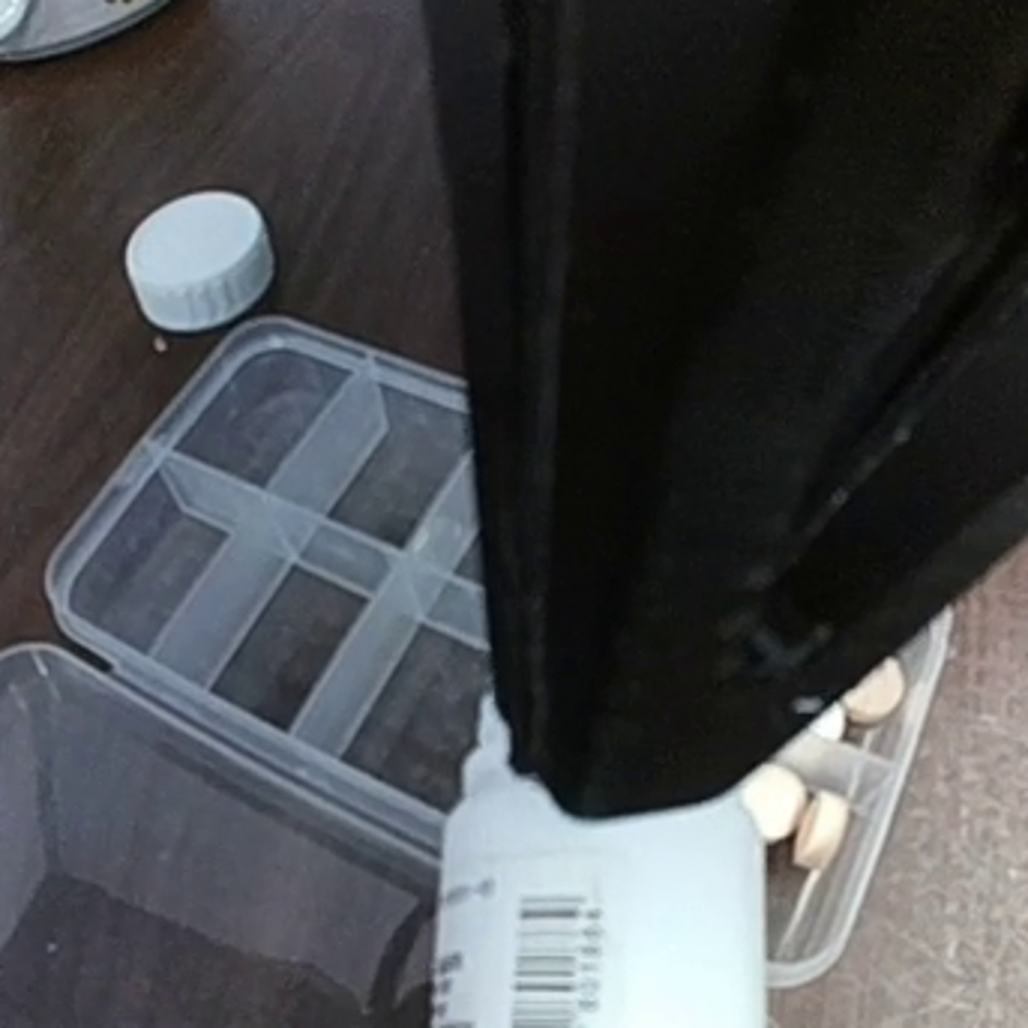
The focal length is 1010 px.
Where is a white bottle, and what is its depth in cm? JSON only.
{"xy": [588, 1011], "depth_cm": 7.7}
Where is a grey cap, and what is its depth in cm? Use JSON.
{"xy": [202, 268], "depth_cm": 18.2}
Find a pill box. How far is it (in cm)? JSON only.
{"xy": [304, 561], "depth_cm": 15.9}
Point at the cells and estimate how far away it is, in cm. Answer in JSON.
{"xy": [244, 591], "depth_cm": 15.7}
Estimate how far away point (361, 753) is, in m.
0.147
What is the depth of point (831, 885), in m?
0.136
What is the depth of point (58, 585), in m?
0.144
